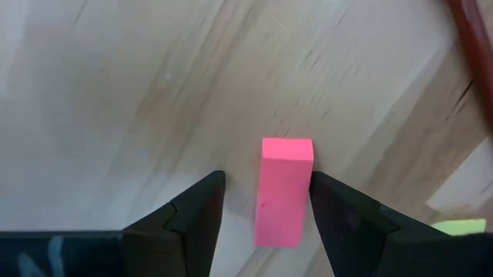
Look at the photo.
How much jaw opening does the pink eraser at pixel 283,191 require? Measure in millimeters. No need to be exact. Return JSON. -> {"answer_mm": 21}
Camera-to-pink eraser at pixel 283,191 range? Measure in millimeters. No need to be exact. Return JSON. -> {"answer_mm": 100}
